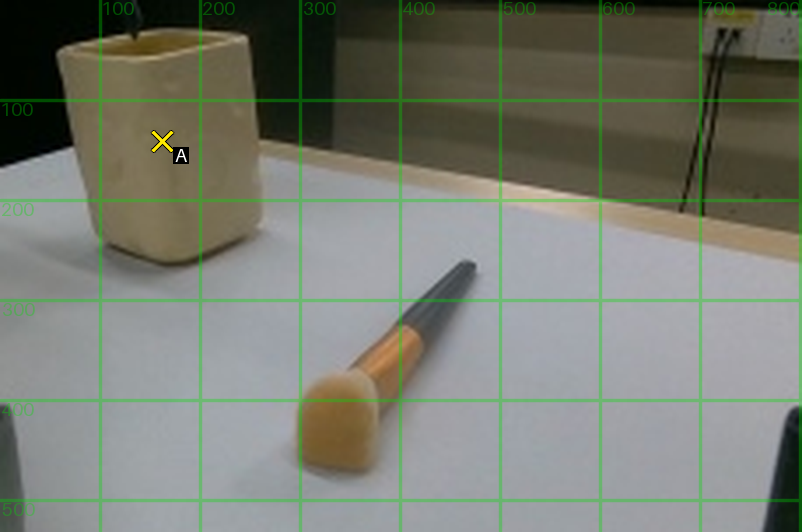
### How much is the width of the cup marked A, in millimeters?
98 mm

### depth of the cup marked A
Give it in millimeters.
375 mm

